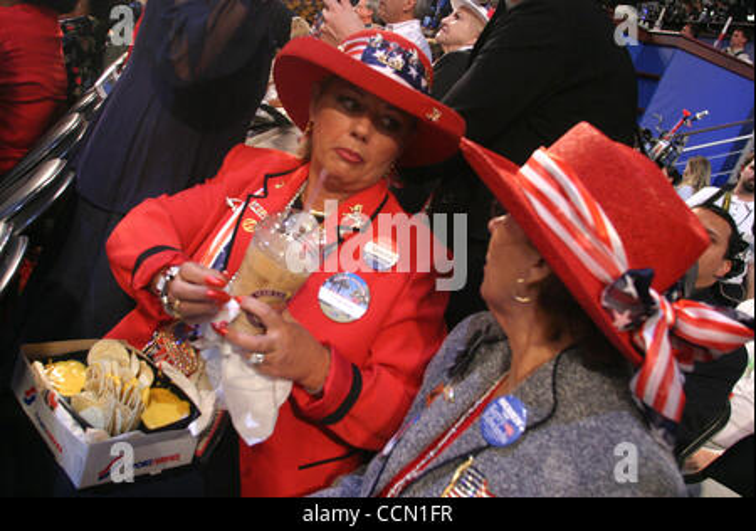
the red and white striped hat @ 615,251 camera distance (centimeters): 67.3
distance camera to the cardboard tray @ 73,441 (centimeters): 80.5
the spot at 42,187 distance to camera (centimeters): 111.2
